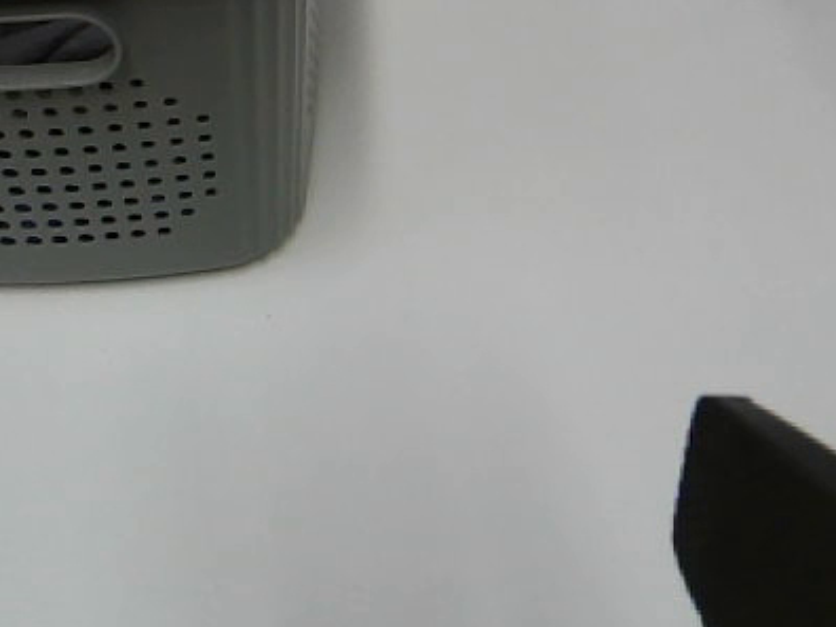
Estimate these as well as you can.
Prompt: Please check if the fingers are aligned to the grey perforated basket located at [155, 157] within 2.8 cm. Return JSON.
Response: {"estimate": false}

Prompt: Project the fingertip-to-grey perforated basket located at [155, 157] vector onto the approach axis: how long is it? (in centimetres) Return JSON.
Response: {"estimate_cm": 26.0}

